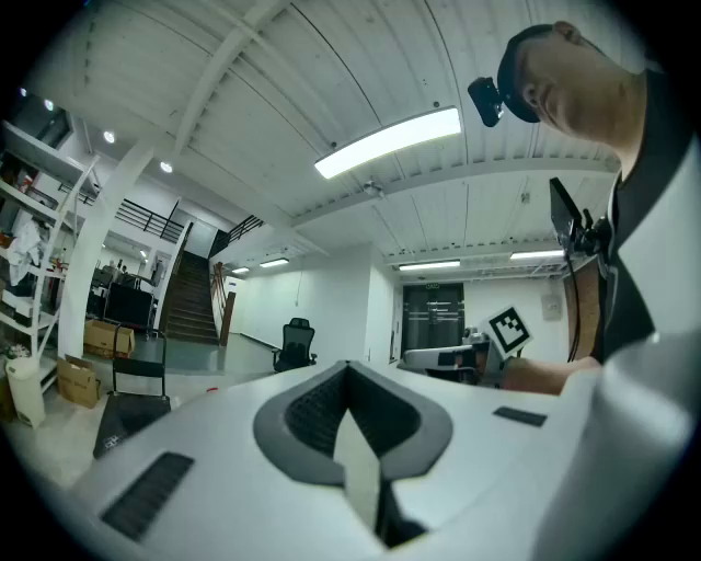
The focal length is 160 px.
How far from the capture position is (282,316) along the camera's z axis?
4.22 metres

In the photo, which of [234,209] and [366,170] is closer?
[366,170]

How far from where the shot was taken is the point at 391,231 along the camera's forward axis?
289.8cm

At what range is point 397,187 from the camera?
1756 millimetres

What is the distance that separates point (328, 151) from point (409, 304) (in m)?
4.79

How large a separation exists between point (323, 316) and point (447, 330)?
361.3cm

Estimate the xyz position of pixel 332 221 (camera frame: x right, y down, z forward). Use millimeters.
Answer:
(-269, -1023, 2808)

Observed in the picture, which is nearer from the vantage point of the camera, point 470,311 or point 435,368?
point 435,368

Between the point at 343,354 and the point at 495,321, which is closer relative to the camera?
the point at 495,321

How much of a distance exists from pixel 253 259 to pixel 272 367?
3.71 meters

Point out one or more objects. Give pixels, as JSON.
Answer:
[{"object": "cart", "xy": [122, 412]}]

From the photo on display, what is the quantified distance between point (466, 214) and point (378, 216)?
1.38m

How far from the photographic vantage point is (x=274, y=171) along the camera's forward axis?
5.875 feet

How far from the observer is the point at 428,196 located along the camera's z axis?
1960 mm

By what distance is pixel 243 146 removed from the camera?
4.598 ft

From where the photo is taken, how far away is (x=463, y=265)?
366.8 cm

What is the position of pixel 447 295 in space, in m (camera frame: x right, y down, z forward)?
(3.045, 0.469, 4.604)

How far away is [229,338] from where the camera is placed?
4222 mm
